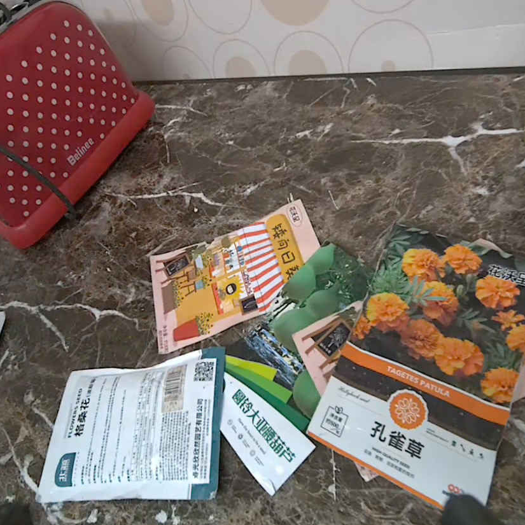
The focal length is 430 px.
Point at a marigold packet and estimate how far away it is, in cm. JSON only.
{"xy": [441, 361], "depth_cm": 29.6}
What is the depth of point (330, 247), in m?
0.388
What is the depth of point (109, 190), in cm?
58.6
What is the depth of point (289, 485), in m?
0.300
